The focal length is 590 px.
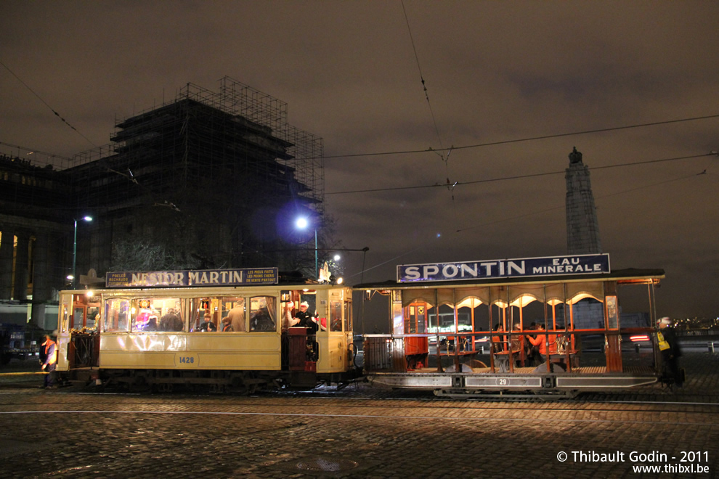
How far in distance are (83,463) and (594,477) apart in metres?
7.03

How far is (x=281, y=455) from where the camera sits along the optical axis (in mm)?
8875

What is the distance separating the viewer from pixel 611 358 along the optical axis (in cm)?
1446

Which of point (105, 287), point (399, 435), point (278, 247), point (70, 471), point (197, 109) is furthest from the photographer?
point (197, 109)

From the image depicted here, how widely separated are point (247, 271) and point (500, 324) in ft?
24.7

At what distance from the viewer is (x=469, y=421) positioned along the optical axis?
11.7m

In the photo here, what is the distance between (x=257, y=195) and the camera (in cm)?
4491

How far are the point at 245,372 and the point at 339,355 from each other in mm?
2771

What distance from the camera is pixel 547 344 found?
1456 cm

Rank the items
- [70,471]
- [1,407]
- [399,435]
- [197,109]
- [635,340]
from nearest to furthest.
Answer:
[70,471], [399,435], [1,407], [635,340], [197,109]

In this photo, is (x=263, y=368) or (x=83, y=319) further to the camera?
(x=83, y=319)

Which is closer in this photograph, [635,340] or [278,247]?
[635,340]

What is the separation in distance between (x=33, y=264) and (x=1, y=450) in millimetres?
65687

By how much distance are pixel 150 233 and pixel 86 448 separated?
30.4 metres

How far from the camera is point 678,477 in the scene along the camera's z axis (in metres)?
7.29

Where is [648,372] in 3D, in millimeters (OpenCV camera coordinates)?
(6924, 3188, 14180)

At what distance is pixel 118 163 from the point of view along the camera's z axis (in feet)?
185

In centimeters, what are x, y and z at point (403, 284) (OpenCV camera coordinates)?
(119, 123, 1603)

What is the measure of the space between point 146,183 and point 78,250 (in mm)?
20806

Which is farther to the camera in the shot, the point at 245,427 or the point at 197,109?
the point at 197,109

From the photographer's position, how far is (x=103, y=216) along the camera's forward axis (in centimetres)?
6025

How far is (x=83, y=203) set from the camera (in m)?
63.1

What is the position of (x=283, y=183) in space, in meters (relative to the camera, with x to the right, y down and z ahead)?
(-7.49, -5.55, 58.47)
